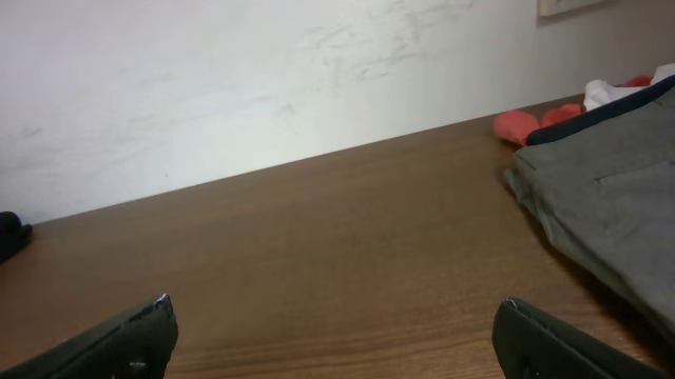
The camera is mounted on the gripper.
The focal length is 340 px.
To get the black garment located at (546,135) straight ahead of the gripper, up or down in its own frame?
down
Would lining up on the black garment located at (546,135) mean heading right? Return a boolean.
True
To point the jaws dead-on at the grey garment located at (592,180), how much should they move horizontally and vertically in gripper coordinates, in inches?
right 9.7, down 2.2
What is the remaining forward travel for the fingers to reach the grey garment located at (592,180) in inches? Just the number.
9.0
